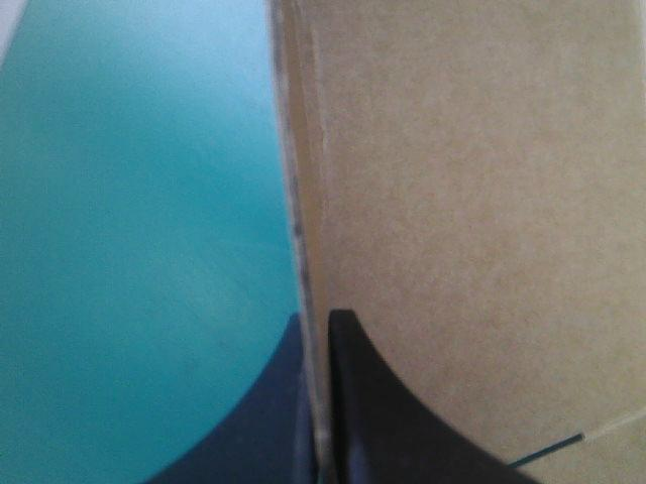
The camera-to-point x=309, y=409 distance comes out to 3.1 in.
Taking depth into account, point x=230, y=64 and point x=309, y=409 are 12.7 in apart.
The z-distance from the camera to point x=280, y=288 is 13.6 in.
